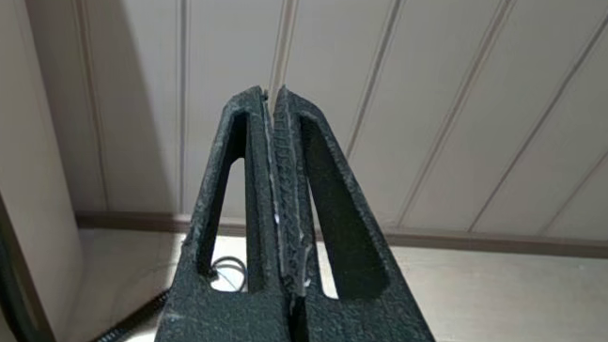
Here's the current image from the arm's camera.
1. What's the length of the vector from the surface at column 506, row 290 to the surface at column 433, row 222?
187 millimetres.
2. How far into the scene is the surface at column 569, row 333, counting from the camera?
1049 millimetres.
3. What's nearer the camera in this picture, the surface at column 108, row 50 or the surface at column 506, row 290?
The surface at column 108, row 50.
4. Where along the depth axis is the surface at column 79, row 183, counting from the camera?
921 millimetres.
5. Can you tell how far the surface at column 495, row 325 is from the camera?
1039 millimetres.
